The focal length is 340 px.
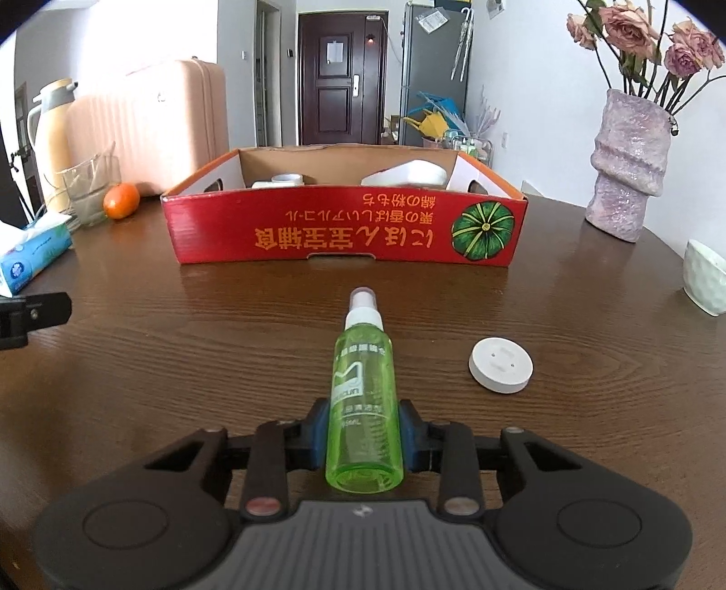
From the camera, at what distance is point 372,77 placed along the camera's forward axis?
140.18 inches

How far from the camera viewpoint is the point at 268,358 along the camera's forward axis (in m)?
0.203

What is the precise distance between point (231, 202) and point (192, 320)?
103 mm

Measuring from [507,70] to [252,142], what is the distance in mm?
2539

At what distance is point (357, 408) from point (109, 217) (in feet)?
1.852

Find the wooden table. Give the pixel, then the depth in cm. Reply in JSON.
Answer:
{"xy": [182, 354], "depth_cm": 20.2}

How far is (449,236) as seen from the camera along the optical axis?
11.09 inches

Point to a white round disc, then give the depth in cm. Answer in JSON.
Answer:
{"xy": [500, 366], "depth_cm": 19.1}

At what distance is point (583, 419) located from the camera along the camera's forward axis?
0.555 ft

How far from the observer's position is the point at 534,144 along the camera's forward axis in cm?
116.3

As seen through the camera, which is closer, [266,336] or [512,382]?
[512,382]

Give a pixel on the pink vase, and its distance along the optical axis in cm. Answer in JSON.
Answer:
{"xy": [629, 168], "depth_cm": 34.5}

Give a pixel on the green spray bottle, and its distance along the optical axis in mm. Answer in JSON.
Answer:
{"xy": [362, 395], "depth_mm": 127}

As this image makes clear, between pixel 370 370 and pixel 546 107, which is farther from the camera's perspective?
pixel 546 107

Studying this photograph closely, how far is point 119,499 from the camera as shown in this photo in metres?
0.047

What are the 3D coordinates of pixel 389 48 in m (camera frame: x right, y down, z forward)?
(0.325, -3.616, 3.250)

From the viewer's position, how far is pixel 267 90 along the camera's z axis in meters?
3.025

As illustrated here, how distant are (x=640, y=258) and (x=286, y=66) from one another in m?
4.396

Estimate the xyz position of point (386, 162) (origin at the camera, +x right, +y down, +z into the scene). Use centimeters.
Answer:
(3.1, -23.6, 44.1)

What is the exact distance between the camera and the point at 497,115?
158.5 cm

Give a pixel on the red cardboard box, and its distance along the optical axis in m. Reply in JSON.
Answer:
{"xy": [345, 227], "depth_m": 0.275}

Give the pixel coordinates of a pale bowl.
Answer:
[706,284]
